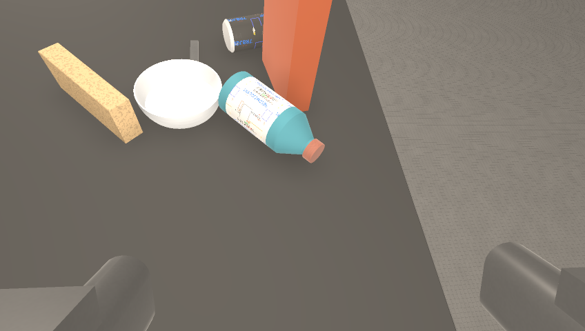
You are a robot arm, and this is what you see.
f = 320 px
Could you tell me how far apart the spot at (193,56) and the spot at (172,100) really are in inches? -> 4.1in
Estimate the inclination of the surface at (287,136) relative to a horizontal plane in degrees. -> 55°
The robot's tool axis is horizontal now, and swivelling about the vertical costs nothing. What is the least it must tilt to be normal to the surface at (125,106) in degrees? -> 1°
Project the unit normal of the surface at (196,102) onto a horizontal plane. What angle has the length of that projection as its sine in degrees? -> 0°
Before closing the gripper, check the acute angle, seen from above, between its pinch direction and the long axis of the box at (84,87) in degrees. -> 41°
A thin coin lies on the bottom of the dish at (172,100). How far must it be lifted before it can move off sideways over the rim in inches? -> 1.1in
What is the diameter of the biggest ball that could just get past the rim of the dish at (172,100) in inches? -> 4.6in
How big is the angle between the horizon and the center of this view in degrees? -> 56°
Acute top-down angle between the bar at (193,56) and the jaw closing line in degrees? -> 83°
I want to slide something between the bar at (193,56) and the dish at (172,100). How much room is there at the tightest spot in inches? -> 0.9in
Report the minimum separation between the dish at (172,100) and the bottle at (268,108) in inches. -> 0.2in
